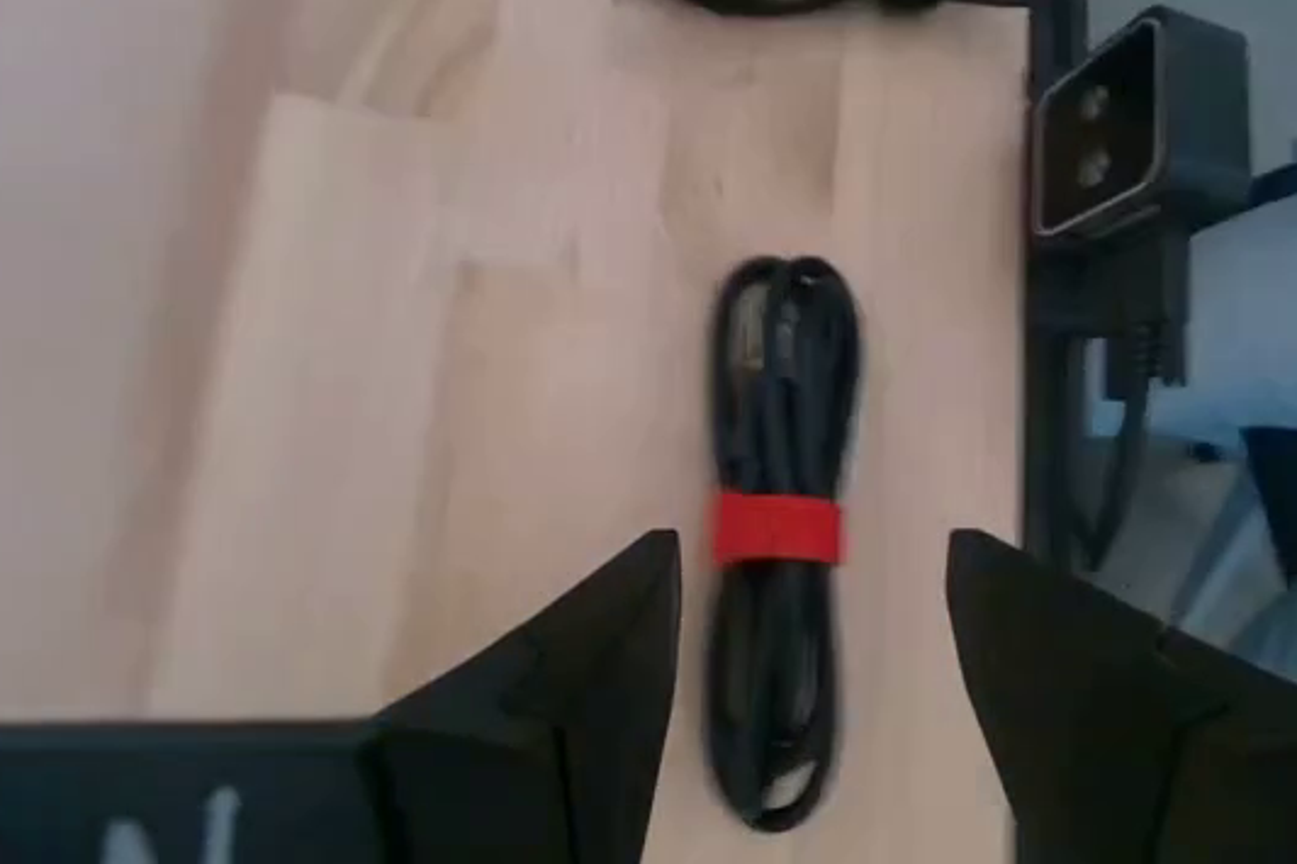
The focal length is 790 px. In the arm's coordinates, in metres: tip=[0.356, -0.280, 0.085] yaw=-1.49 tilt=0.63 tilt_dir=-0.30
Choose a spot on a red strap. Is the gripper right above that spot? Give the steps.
Red strap: pixel (772, 526)
Going straight down, the gripper lands at: (720, 588)
Error right in the picture: about 0.009 m
Error up in the picture: about 0.012 m
Picture right, in the arm's axes = (cos(yaw), sin(yaw)) = (cos(-1.49), sin(-1.49)) = (0.081, -0.997)
Picture up, in the arm's axes = (-sin(yaw), cos(yaw)) = (0.997, 0.081)
Move = error right * picture right + error up * picture up = 0.009 * (0.081, -0.997) + 0.012 * (0.997, 0.081) = (0.013, -0.008) m
Goal = tip + move = (0.356, -0.280) + (0.013, -0.008) = (0.369, -0.288) m
Distance to move = sqrt(0.013^2 + (-0.008)^2) = 0.015 m
Lined up (within 0.02 m)? 0.015 < 0.02, so yes
